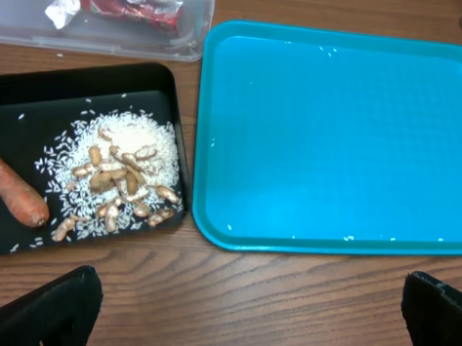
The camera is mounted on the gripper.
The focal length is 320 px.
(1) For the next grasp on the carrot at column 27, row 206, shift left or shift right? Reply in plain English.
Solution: Left, as far as I can tell.
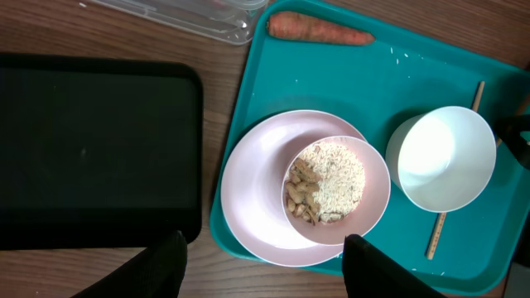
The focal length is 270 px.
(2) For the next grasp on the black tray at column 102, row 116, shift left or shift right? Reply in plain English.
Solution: Left, as far as I can tell.
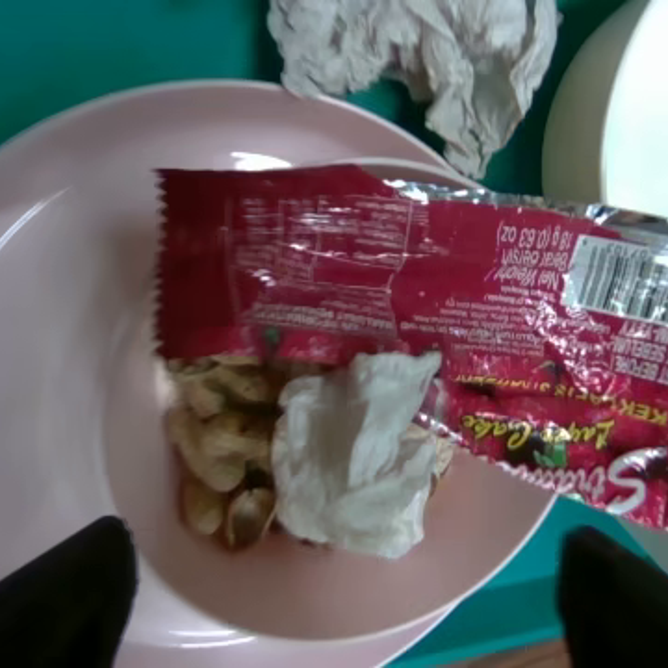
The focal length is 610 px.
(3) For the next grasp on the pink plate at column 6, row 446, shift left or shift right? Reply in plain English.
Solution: Left, as far as I can tell.
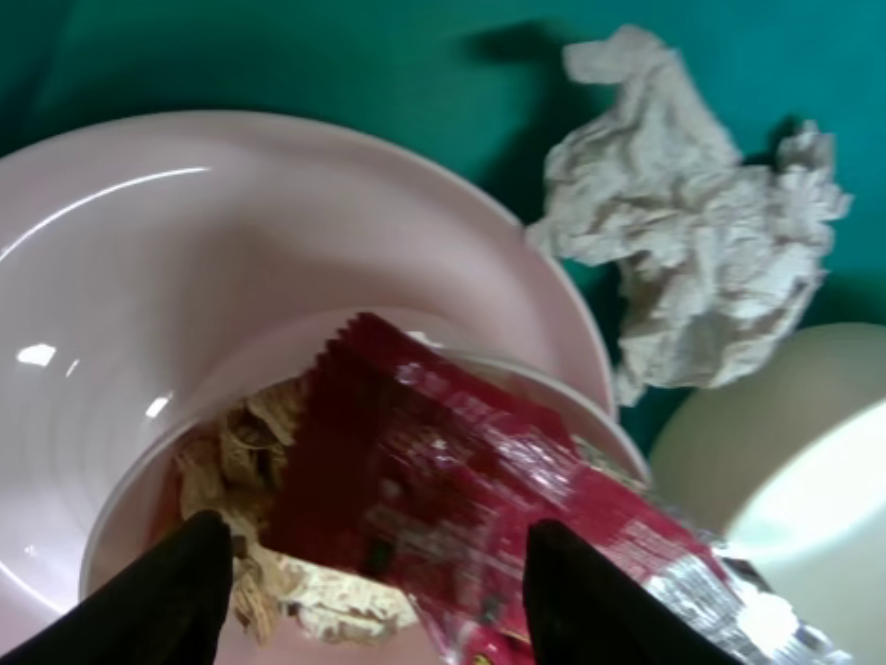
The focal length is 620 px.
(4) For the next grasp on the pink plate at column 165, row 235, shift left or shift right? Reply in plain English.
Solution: Left, as far as I can tell.
